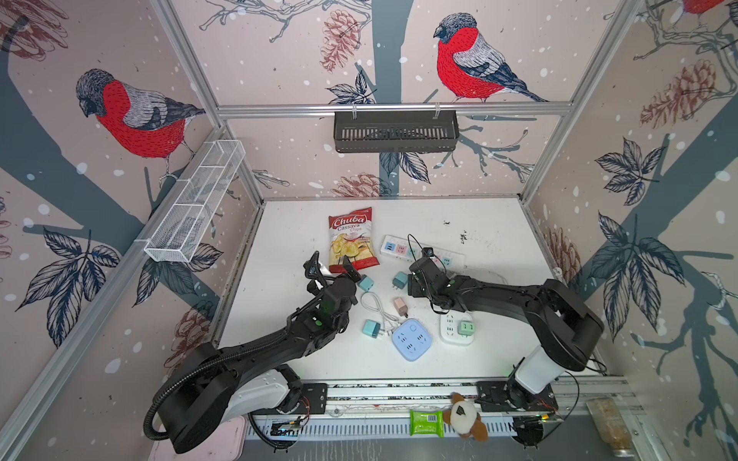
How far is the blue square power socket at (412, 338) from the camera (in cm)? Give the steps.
Actual span ≈ 10.6 cm
Edge pixels: (399, 351), (425, 325)
Apparent span = √((425 - 399)² + (351 - 325)²) = 37 px
Focal length ≈ 280 px
Distance = focal length · actual span / apparent span = 280 · 10.6 / 37 = 80.2 cm
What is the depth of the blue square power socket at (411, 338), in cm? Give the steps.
Actual span ≈ 10.3 cm
Edge pixels: (398, 325), (424, 351)
Apparent span = √((424 - 398)² + (351 - 325)²) = 37 px
Distance = focal length · actual span / apparent span = 280 · 10.3 / 37 = 77.9 cm
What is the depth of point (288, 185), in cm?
122.9
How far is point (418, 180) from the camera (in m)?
1.222
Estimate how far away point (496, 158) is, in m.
1.132
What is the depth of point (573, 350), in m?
0.445
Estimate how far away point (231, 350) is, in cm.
47.0
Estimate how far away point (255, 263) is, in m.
1.040
